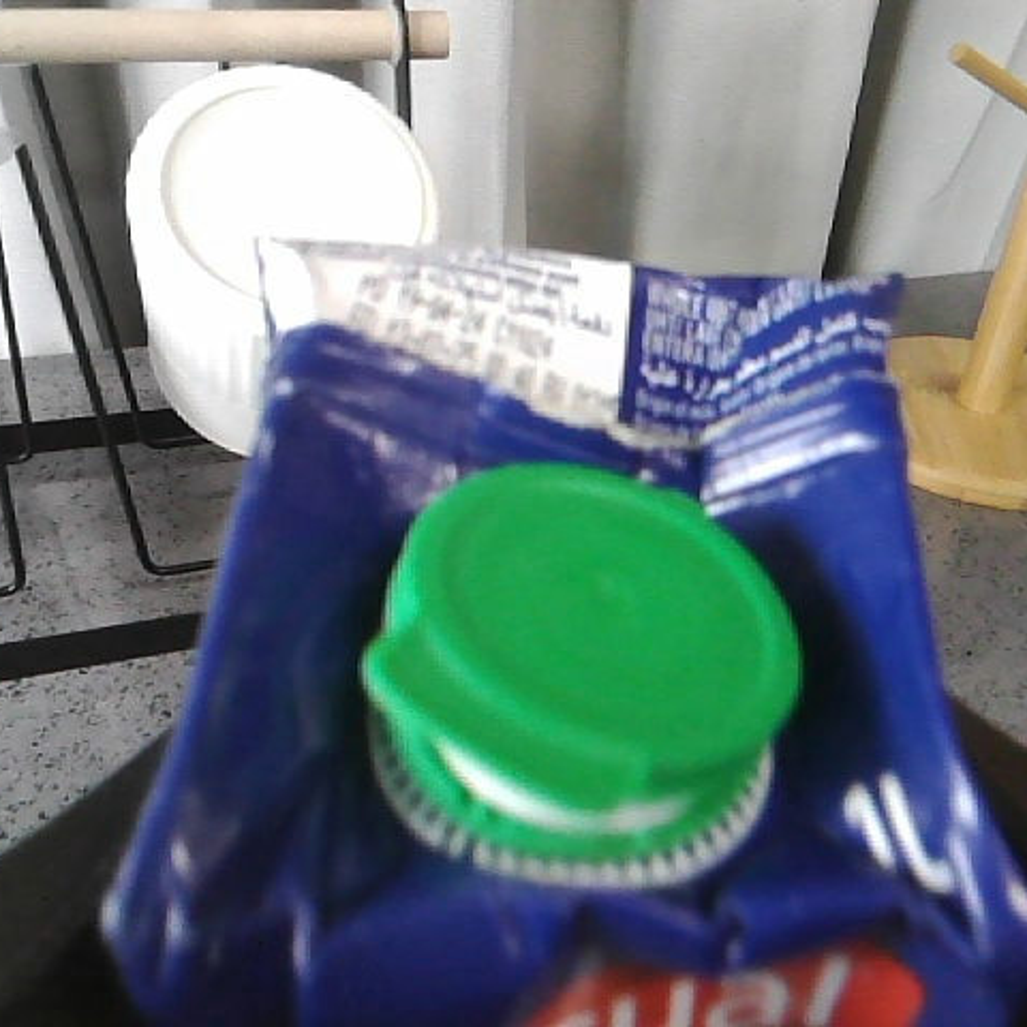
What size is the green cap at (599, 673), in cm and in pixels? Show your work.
True span ≈ 2.8 cm
Edge pixels: (387, 598), (772, 734)
Span in the image = √((772 - 387)² + (734 - 598)²) = 408 px
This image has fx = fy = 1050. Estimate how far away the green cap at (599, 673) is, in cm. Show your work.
Depth = focal length · true span / span in the image = 1050 · 2.8 / 408 = 7.2 cm
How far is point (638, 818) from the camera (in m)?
0.068
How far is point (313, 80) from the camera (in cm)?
26.9
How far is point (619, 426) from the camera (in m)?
0.098
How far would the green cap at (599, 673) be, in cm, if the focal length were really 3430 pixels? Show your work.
Depth = focal length · true span / span in the image = 3430 · 2.8 / 408 = 23.5 cm
